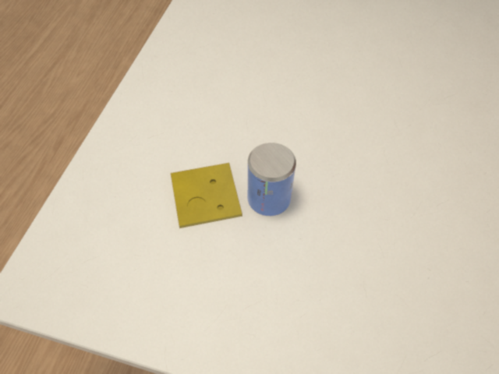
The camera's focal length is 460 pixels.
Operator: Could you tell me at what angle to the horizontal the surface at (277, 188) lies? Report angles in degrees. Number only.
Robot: 90
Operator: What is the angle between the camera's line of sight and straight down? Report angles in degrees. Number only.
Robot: 34
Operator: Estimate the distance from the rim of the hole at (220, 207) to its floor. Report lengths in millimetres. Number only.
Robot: 6
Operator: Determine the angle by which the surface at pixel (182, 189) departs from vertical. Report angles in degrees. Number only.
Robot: 90
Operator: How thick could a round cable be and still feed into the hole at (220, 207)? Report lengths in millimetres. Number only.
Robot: 11
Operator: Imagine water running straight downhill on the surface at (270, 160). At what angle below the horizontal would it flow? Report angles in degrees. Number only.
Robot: 0
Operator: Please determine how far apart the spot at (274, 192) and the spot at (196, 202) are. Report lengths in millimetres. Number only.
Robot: 147
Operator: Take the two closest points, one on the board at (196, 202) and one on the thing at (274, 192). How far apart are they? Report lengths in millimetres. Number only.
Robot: 14
